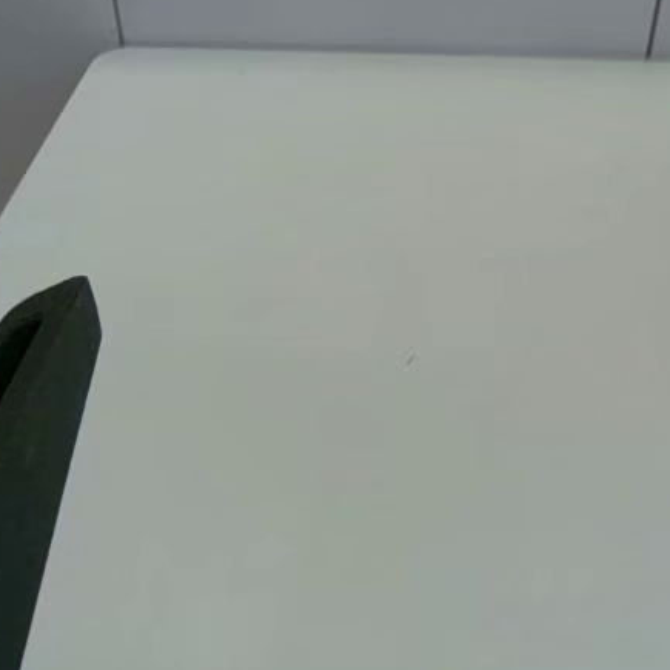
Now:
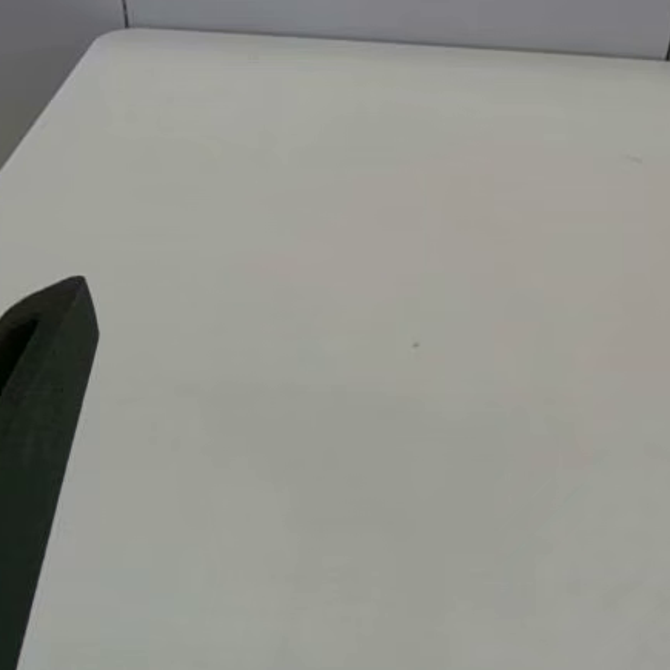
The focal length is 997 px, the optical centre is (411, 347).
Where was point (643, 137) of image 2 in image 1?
[622, 141]
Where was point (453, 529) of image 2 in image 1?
[446, 540]
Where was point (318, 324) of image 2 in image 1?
[315, 345]
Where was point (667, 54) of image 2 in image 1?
[647, 52]
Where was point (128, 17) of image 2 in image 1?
[122, 34]
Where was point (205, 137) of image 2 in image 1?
[202, 160]
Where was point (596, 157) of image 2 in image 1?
[578, 164]
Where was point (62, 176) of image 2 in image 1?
[67, 205]
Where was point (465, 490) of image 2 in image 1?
[457, 502]
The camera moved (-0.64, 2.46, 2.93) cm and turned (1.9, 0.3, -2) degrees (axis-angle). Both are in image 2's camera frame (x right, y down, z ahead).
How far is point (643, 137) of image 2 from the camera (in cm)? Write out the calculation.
In image 1: (622, 141)
Lens distortion: small
Corrected for the turn = (622, 141) rotated by (-1.9, -0.3, 2) degrees = (622, 183)
Shift in y = 183 - 137 = 46 px
Pixels from centre = 183 - 347 = -164 px
Depth = (focal length · move down - pixels from centre · move ahead) / shift = (997 · 2.46 - (-164) · 2.93) / 46 = (2452.62 - (-480.52)) / 46 = 2933.14 / 46 = 63.8 cm
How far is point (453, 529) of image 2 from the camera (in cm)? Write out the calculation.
In image 1: (446, 540)
Lens distortion: small
Corrected for the turn = (446, 540) rotated by (-1.9, -0.3, 2) degrees = (434, 576)
Shift in y = 576 - 529 = 47 px
Pixels from centre = 576 - 347 = 229 px
Depth = (focal length · move down - pixels from centre · move ahead) / shift = (997 · 2.46 - 229 · 2.93) / 47 = (2452.62 - 670.97) / 47 = 1781.65 / 47 = 37.9 cm
